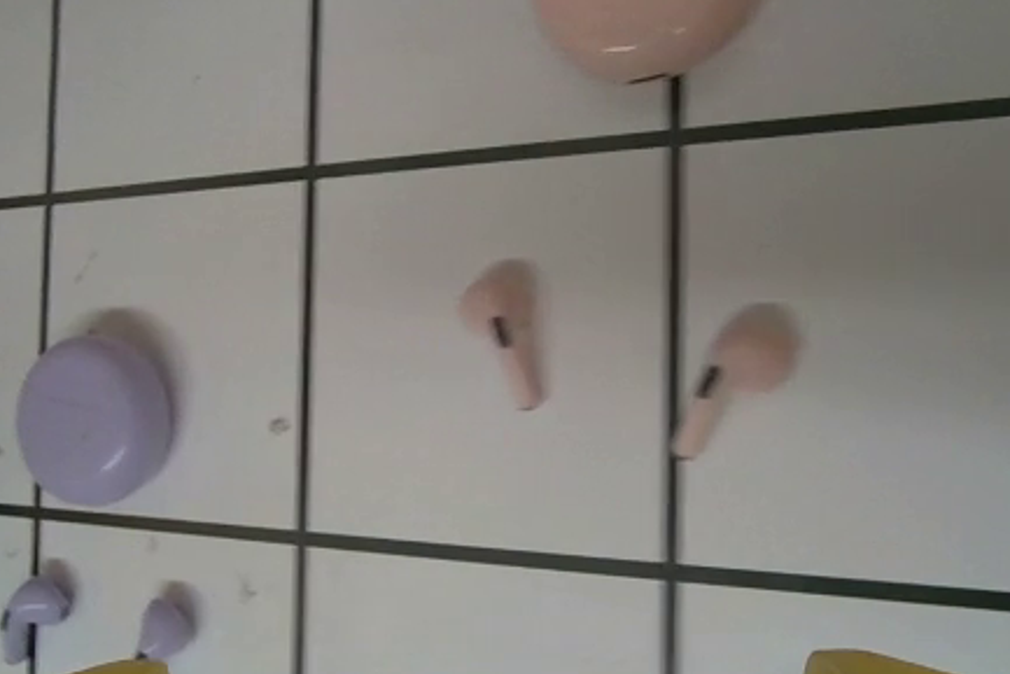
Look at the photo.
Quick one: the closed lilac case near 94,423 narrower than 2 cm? no
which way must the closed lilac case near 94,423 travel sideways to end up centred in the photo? right
